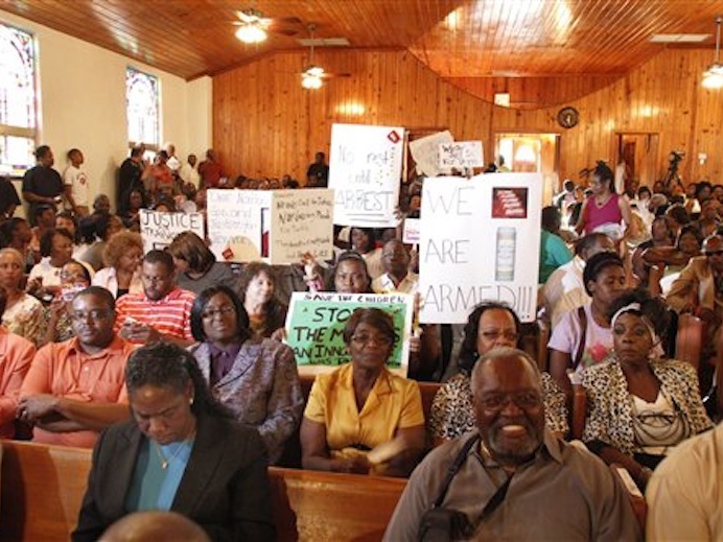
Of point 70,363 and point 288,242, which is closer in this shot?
point 70,363

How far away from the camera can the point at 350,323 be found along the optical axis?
10.2ft

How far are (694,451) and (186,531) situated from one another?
4.26 ft

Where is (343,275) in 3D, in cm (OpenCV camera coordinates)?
(-10, 2, 425)

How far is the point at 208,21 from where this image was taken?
37.6 feet

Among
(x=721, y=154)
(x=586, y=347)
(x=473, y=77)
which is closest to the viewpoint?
(x=586, y=347)

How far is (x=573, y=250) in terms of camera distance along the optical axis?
6.30 m

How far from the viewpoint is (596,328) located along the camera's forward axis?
3.66 meters

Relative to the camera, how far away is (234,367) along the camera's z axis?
3.18m

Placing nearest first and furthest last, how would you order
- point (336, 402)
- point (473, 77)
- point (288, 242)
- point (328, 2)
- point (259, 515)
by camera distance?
point (259, 515), point (336, 402), point (288, 242), point (328, 2), point (473, 77)

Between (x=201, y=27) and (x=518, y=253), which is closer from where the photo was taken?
(x=518, y=253)

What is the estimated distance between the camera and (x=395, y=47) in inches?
607

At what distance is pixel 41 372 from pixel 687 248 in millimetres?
4995

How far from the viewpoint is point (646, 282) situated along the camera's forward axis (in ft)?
19.4

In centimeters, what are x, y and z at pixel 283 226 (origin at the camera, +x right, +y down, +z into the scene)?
(-53, -31, 508)

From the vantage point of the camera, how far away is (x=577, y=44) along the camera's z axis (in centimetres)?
1374

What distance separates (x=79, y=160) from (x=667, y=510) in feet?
34.0

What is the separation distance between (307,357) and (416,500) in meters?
1.83

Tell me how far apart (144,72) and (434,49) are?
5.68m

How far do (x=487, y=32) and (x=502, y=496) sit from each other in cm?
1210

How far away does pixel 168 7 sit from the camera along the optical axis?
1033 centimetres

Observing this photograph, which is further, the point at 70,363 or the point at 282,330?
the point at 282,330

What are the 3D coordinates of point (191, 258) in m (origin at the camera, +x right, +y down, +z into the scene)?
(-1.13, -0.08, 4.95)
